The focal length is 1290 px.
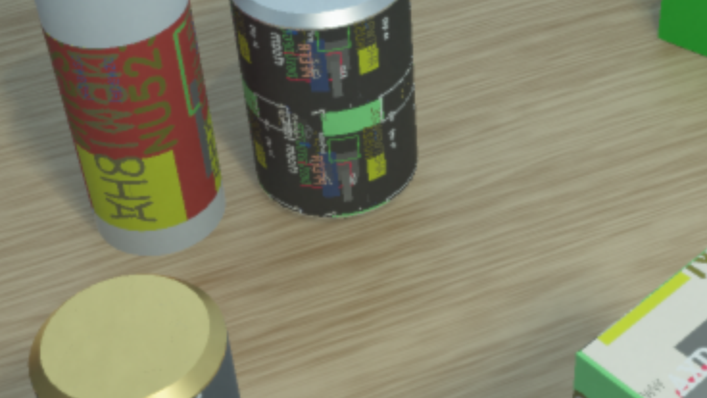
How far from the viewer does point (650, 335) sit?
0.900 ft

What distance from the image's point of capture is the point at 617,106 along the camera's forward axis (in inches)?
24.10

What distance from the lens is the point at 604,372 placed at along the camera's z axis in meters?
0.269

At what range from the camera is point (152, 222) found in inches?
21.52

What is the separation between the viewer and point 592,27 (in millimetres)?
660

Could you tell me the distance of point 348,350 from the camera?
0.514m

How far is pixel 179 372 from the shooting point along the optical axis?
0.338 m
